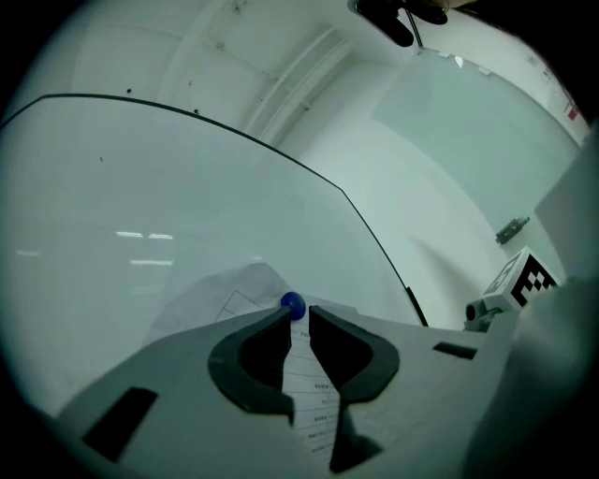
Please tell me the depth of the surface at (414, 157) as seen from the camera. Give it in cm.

80 centimeters.

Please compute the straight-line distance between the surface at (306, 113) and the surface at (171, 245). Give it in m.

My estimate is 2.48 meters.

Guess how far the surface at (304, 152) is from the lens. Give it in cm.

The depth is 167 centimeters.

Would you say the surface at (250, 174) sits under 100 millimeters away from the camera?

No.

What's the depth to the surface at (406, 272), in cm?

Close to 83 centimeters.

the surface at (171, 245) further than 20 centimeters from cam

No.

